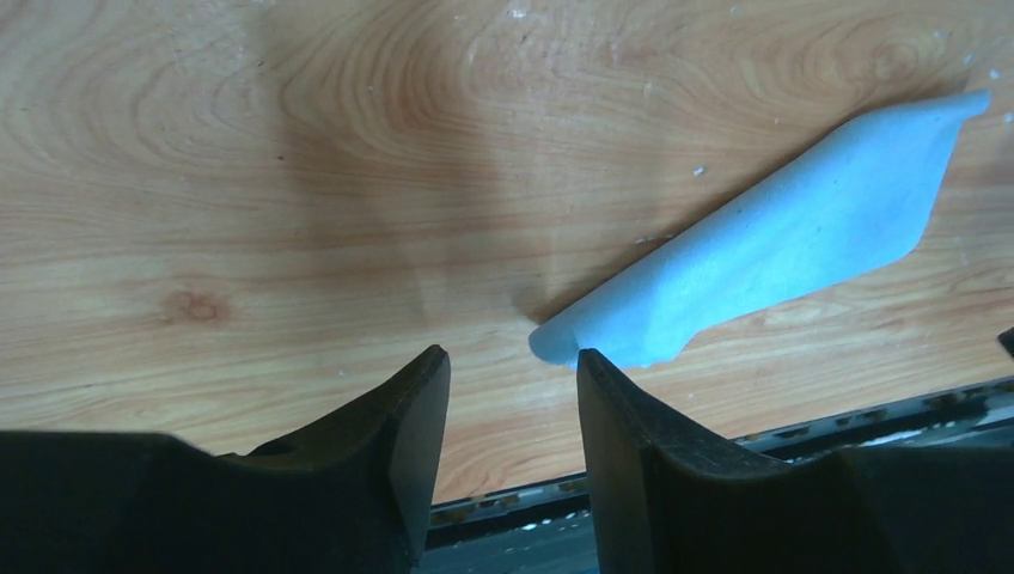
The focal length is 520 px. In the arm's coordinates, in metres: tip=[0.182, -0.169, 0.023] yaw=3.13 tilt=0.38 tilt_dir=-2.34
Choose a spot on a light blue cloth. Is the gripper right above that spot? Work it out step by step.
Light blue cloth: pixel (829, 220)
Going straight down, the gripper lands at: (499, 320)
Gap right in the picture ~ 0.109 m
Gap up in the picture ~ 0.026 m
Picture right, in the arm's axes = (cos(yaw), sin(yaw)) = (cos(3.13), sin(3.13)) = (-1.000, 0.012)
Picture up, in the arm's axes = (-sin(yaw), cos(yaw)) = (-0.012, -1.000)
Move = gap right * picture right + gap up * picture up = 0.109 * (-1.000, 0.012) + 0.026 * (-0.012, -1.000) = (-0.109, -0.025) m
Target = tip + move = (0.182, -0.169) + (-0.109, -0.025) = (0.073, -0.194) m
Length of the move = sqrt((-0.109)**2 + (-0.025)**2) = 0.112 m
Lined up (within 0.02 m)? 0.112 >= 0.02, so no
